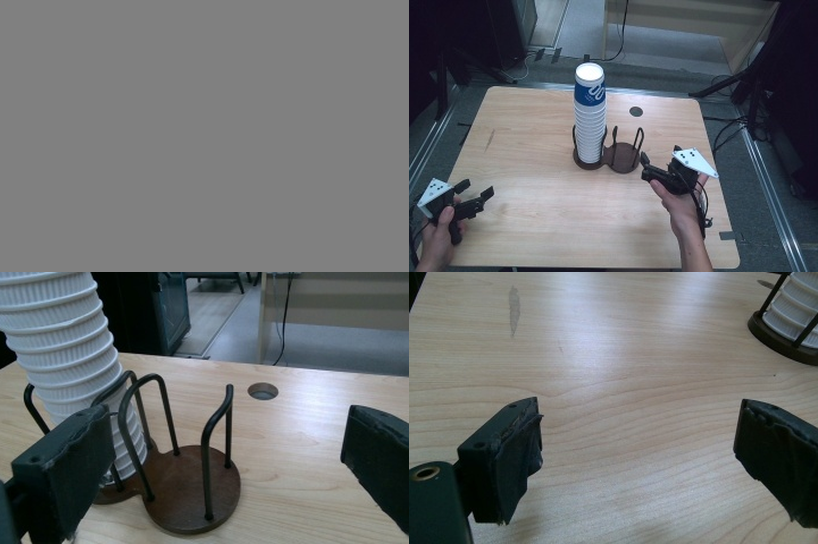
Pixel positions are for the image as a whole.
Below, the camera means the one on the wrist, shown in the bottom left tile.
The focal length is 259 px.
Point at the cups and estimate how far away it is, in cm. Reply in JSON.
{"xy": [56, 336], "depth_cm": 18.5}
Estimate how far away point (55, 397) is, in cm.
21.3
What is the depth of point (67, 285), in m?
0.18
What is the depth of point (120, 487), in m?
0.27
